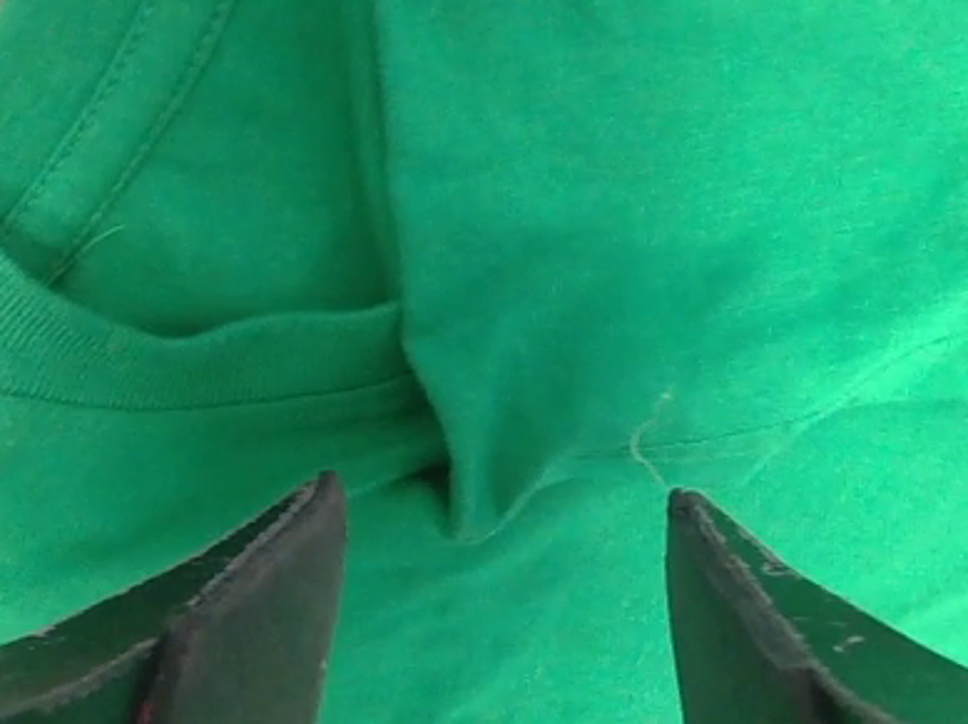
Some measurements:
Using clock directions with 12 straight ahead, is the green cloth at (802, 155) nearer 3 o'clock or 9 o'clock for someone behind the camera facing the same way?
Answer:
3 o'clock
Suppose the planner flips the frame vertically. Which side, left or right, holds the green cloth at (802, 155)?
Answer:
right
